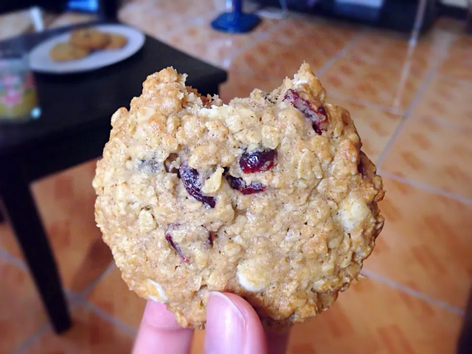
Give me the longest visible dimension of the dried cranberry at pixel (309, 110). Answer in inches. Reply in plain English.
Best guess, 0.6 inches.
Work out how far the white chocolate chip at pixel (352, 213) is from the camera's viewpoint. Answer in inches. Reply in plain English.
Approximately 7.0 inches.
How far off is the dried cranberry at pixel (309, 110) from whoever took this picture in inches? Reply in plain English.
About 7.0 inches from the camera.
